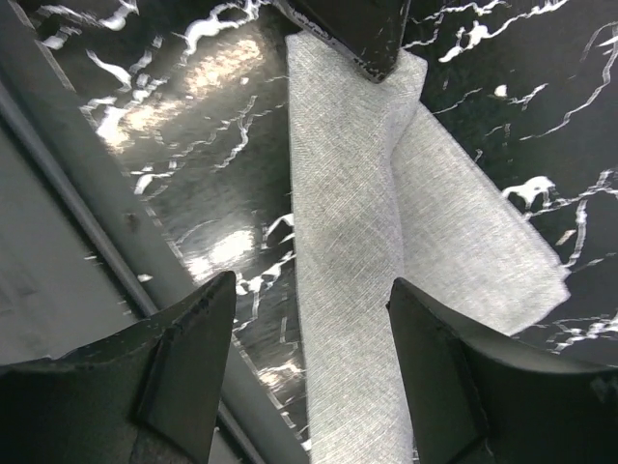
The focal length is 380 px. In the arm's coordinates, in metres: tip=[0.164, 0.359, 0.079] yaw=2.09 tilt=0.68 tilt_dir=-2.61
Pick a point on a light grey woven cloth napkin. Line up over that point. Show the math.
Light grey woven cloth napkin: at (391, 202)
Going straight down, the gripper lands at: (309, 264)
Offset right in the image: about 0.037 m
Offset up in the image: about 0.029 m
Image right, in the arm's axes = (cos(yaw), sin(yaw)) = (cos(2.09), sin(2.09)) = (-0.496, 0.868)
Image up, in the arm's axes = (-sin(yaw), cos(yaw)) = (-0.868, -0.496)
Move = offset right * image right + offset up * image up = 0.037 * (-0.496, 0.868) + 0.029 * (-0.868, -0.496) = (-0.044, 0.018) m
New position = tip + move = (0.164, 0.359) + (-0.044, 0.018) = (0.120, 0.377) m
Length of the move = sqrt((-0.044)^2 + 0.018^2) = 0.048 m
Lined up before the move (within 0.02 m)? 0.048 >= 0.02, so no
